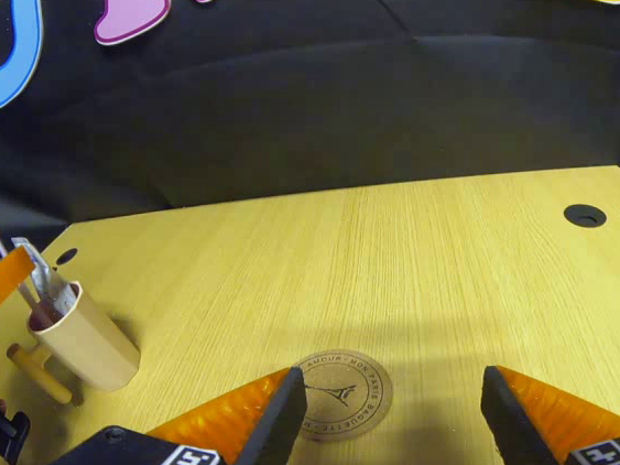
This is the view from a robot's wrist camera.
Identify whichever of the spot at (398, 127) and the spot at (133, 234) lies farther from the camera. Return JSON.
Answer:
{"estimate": "spot at (133, 234)"}
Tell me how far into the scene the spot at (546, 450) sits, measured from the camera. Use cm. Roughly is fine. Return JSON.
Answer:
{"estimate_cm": 7}
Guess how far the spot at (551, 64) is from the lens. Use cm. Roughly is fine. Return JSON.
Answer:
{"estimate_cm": 31}
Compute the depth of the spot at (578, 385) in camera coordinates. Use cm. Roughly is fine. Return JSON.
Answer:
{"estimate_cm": 17}
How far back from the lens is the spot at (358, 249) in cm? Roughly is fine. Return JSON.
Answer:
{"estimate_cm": 38}
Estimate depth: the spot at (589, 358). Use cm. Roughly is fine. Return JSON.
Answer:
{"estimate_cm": 18}
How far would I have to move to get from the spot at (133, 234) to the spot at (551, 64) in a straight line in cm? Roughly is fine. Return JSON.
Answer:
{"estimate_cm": 68}
